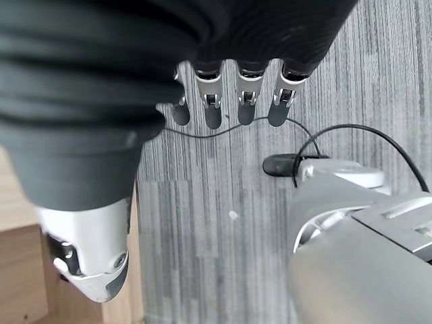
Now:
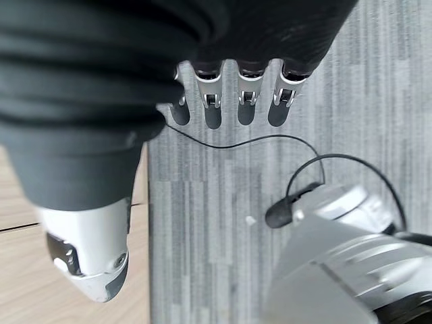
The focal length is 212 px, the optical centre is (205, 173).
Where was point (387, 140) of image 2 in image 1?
[358, 134]
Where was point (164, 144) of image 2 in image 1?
[149, 146]
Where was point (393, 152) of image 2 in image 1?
[364, 146]
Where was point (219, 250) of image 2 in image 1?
[205, 245]
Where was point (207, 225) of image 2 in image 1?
[193, 221]
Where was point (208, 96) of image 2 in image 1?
on the gripper
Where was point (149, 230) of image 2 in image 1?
[139, 228]
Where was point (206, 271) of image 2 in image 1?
[194, 264]
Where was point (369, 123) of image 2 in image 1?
[340, 118]
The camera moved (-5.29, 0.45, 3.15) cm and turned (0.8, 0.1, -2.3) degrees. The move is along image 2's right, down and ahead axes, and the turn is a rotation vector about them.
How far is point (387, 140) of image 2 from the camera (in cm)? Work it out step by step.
Match in image 1: (358, 134)
Lens distortion: small
Corrected for the turn = (358, 134) rotated by (-0.8, -0.1, 2.3) degrees = (358, 143)
Parallax in x = 358 - 387 = -29 px
Pixels from centre = 358 - 205 = 153 px
Depth = (focal length * move right - pixels from centre * move ahead) / parallax = (212 * (-5.29) - 153 * 3.15) / (-29) = (-1121.48 - 481.95) / (-29) = -1603.43 / (-29) = 55.3 cm
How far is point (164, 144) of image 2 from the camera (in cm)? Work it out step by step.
Match in image 1: (149, 146)
Lens distortion: small
Corrected for the turn = (149, 146) rotated by (-0.8, -0.1, 2.3) degrees = (150, 147)
Parallax in x = 150 - 164 = -14 px
Pixels from centre = 150 - 205 = -55 px
Depth = (focal length * move right - pixels from centre * move ahead) / parallax = (212 * (-5.29) - (-55) * 3.15) / (-14) = (-1121.48 - (-173.25)) / (-14) = -948.23 / (-14) = 67.7 cm
